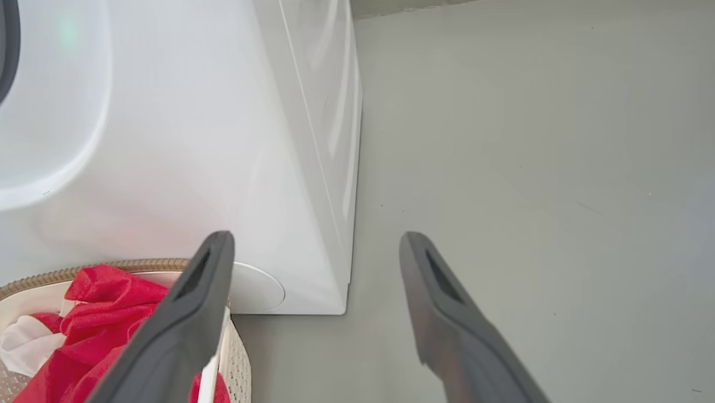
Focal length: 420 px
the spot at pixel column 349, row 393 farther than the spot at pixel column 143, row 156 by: 13.1 centimetres
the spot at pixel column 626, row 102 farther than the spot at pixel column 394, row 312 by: 15.0 centimetres
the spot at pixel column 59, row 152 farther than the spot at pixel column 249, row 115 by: 4.8 centimetres
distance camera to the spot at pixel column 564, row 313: 43.8 centimetres
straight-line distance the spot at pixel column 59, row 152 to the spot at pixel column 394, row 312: 35.1 centimetres
